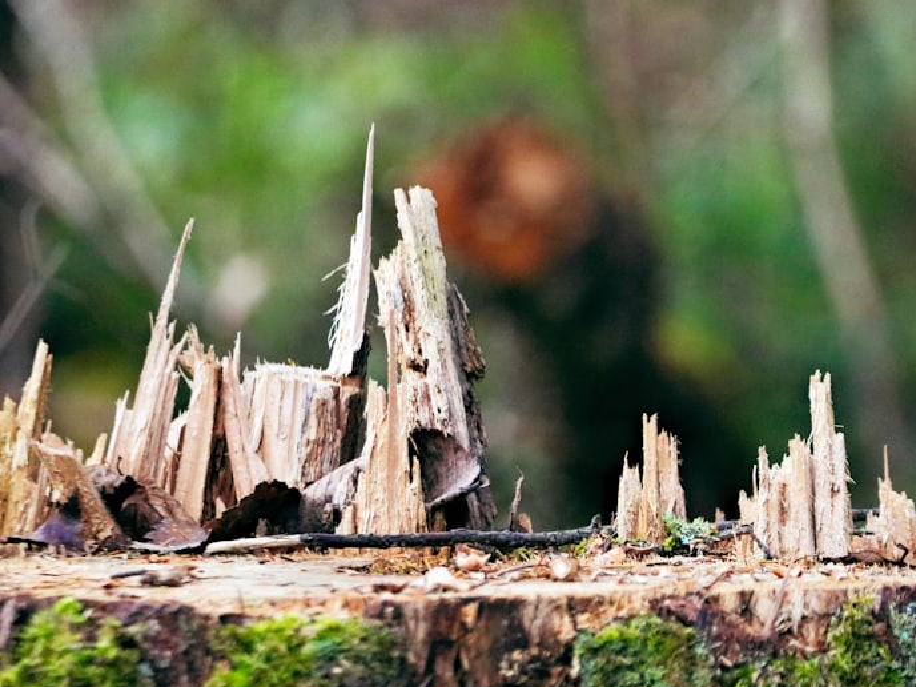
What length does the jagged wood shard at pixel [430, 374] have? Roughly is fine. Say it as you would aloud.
Twelve centimetres.
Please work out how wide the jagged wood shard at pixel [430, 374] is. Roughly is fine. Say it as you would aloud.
Three centimetres.
